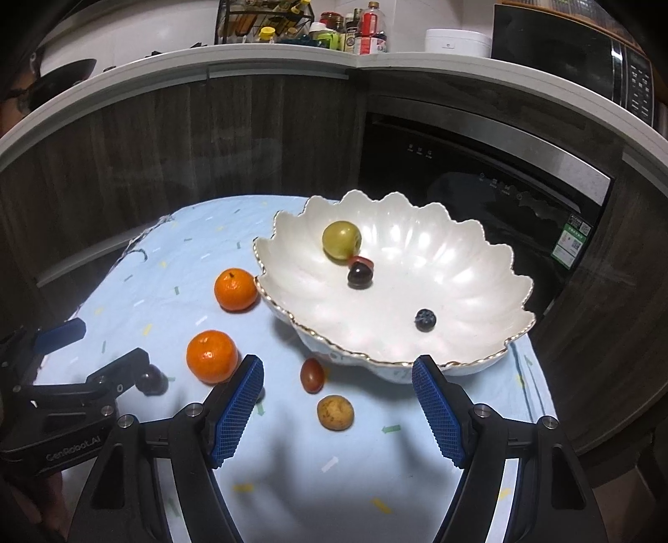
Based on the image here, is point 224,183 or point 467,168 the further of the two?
point 224,183

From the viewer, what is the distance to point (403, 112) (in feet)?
1.56

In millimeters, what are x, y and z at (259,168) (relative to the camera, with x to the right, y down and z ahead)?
(-190, -297, 569)

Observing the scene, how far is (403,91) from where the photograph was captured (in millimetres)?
446

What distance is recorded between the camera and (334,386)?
0.20m

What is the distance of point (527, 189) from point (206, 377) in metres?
0.51

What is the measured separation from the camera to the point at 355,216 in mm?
346

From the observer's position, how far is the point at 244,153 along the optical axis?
52.3 centimetres

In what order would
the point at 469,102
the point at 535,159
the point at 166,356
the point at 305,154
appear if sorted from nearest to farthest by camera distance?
the point at 166,356 → the point at 535,159 → the point at 469,102 → the point at 305,154

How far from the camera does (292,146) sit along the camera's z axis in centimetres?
57.7

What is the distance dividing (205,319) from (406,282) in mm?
231

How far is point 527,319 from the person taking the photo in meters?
0.17

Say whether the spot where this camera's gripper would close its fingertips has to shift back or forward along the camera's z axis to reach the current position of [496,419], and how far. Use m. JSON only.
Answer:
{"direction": "back", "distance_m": 0.065}

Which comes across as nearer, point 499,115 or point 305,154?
point 499,115

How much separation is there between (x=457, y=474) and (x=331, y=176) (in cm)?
73.5

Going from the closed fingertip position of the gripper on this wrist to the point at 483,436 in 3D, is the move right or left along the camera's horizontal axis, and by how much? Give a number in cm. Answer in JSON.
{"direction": "right", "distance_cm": 4.3}

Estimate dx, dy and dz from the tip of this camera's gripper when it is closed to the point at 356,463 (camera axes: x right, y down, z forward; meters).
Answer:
(0.014, 0.087, 0.022)

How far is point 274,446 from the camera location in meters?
0.16

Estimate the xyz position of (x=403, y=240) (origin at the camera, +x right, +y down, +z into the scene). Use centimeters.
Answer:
(9.3, -6.5, 34.3)

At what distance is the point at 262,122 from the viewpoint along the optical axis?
1.617ft

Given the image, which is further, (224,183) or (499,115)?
(224,183)

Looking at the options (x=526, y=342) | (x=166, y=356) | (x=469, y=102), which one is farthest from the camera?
(x=469, y=102)

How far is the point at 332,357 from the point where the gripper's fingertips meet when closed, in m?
0.04

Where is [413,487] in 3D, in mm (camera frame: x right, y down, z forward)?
(55, 141, 134)

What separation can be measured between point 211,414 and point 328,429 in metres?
0.12

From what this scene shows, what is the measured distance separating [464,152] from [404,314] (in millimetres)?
369

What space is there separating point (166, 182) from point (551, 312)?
83.3cm
